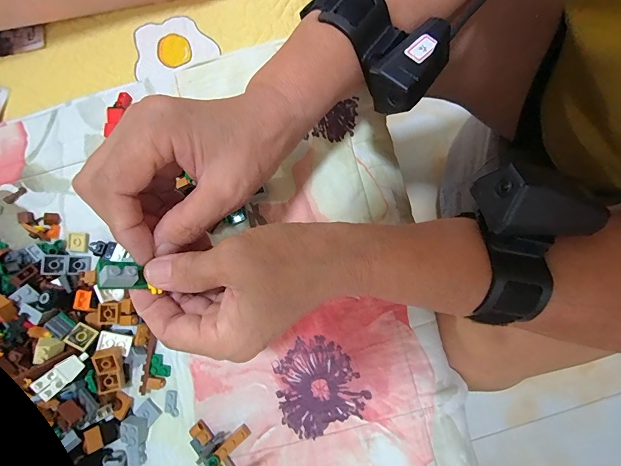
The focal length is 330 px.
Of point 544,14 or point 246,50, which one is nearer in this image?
point 246,50

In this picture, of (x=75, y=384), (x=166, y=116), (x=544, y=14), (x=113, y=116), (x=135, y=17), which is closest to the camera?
(x=166, y=116)

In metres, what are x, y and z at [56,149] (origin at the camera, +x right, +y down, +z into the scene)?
(-0.227, -0.075, 0.298)

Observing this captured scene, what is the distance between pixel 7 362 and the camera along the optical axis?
239 millimetres

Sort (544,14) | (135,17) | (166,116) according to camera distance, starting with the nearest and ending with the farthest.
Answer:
(166,116) < (135,17) < (544,14)

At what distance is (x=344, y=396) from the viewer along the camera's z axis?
25.4 centimetres

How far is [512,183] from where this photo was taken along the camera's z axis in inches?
6.55

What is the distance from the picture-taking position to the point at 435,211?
0.762m

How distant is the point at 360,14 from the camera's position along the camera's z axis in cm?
21.8

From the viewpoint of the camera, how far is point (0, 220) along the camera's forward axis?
287mm

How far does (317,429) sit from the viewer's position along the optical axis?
0.831 ft

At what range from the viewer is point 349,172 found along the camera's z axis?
0.290 metres

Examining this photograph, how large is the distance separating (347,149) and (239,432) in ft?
0.798

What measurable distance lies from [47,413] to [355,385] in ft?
0.734

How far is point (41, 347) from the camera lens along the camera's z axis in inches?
9.42

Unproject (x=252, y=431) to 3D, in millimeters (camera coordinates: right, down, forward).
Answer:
(-45, 152, 255)

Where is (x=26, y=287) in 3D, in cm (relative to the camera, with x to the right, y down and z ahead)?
(-21.9, 4.2, 25.7)

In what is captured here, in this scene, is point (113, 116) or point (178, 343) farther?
point (113, 116)

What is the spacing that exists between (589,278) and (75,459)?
37.1cm

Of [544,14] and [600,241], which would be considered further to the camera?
[544,14]

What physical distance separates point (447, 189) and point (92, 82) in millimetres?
595

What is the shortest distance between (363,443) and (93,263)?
263 mm

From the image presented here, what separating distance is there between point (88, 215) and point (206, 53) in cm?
18.3
